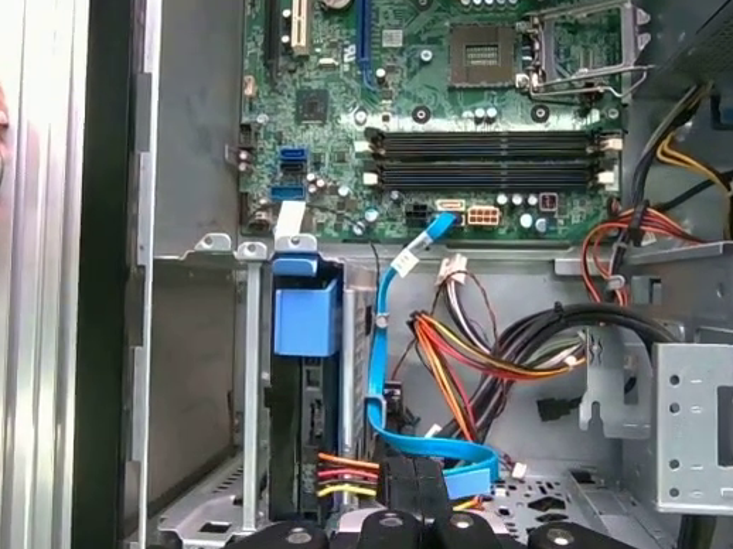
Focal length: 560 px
The disk at column 303, row 344 lies at roughly 9 inches from the camera.
The point at column 638, row 160 lies at roughly 13 inches from the camera.
The point at column 689, row 51 lies at roughly 11 inches from the camera.
The point at column 152, row 61 lies at roughly 9 inches from the camera.
The point at column 61, row 214 lies at roughly 16 inches from the camera.
